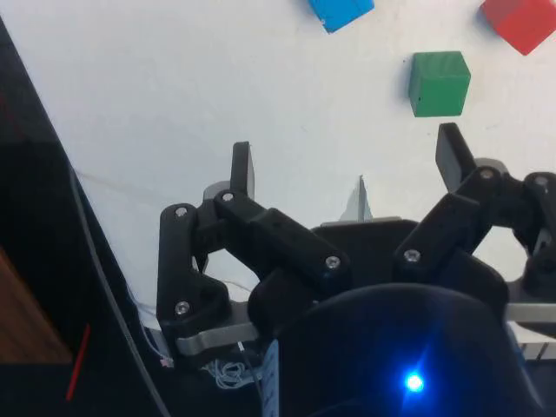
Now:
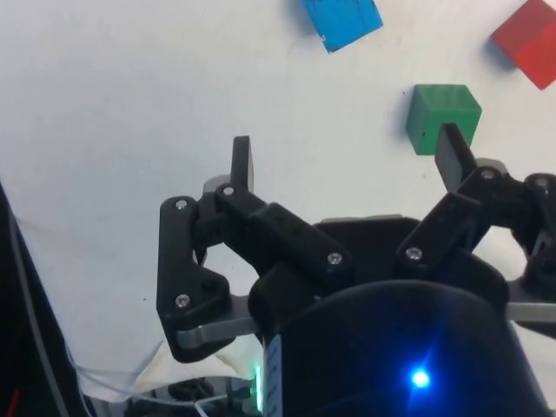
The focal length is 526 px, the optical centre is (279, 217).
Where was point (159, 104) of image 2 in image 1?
[190, 80]
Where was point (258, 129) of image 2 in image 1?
[276, 97]
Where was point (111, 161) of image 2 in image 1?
[153, 129]
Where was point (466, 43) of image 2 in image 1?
[457, 14]
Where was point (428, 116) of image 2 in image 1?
[422, 83]
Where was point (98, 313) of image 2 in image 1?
[151, 257]
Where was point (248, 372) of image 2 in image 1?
hidden
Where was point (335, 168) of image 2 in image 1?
[347, 129]
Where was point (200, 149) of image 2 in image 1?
[227, 117]
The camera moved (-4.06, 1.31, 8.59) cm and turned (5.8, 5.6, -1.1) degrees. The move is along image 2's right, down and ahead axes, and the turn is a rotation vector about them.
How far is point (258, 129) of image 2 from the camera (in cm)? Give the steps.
Same point in image 1: (276, 97)
Lens distortion: small
With the camera's turn undone = (276, 97) rotated by (-5.8, -5.6, 1.1) degrees = (227, 151)
Disparity in x = 227 - 258 = -31 px
Pixels from centre = 227 - 279 = -52 px
Depth = (focal length * move right - pixels from centre * move ahead) / disparity = (526 * (-4.06) - (-52) * 8.59) / (-31) = (-2135.56 - (-446.68)) / (-31) = -1688.88 / (-31) = 54.5 cm
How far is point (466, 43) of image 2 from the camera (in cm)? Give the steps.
Same point in image 1: (457, 14)
Lens distortion: small
With the camera's turn undone = (457, 14) rotated by (-5.8, -5.6, 1.1) degrees = (400, 80)
Disparity in x = 400 - 466 = -66 px
Pixels from centre = 400 - 279 = 121 px
Depth = (focal length * move right - pixels from centre * move ahead) / disparity = (526 * (-4.06) - 121 * 8.59) / (-66) = (-2135.56 - 1039.39) / (-66) = -3174.95 / (-66) = 48.1 cm
